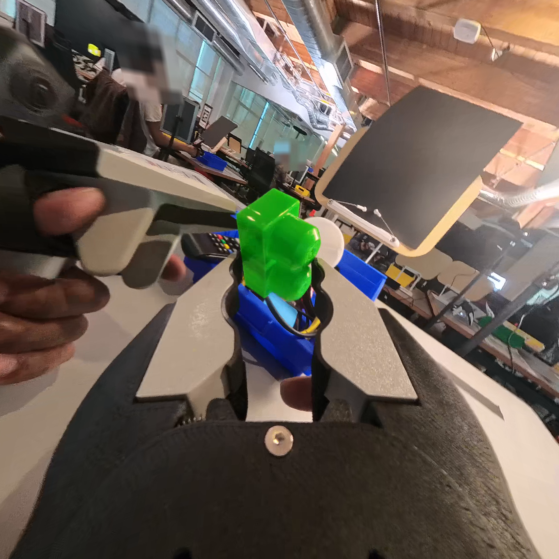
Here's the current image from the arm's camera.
Estimate how far from the lens pixel (86, 98) is. Tell me briefly.
=> The distance between the lens and pixel (86, 98) is 199.7 cm.
Which lies at the greater depth: pixel (165, 426) or pixel (391, 132)? Tell me briefly.
=> Of the two, pixel (165, 426) and pixel (391, 132), the farther is pixel (391, 132).
How far from pixel (165, 426) is pixel (360, 37)? Tell me briefly.
=> The vector from pixel (360, 37) to pixel (165, 426) has a length of 567.4 cm.
Is pixel (360, 37) more distant from the camera than 200 cm? True or false?
=> True.
Not the pixel distance, the real one: how far is pixel (337, 281) from pixel (86, 98)? Tell me briefly.
=> The distance of pixel (337, 281) from pixel (86, 98) is about 295.3 cm.
What depth would a depth sensor at the camera report for pixel (468, 302)? Tell me briefly.
=> The distance from the camera to pixel (468, 302) is 176.1 cm.
In this picture, how far from the camera is pixel (93, 354)? Tell me briefly.
=> Pixel (93, 354) appears at a camera distance of 18.0 cm.
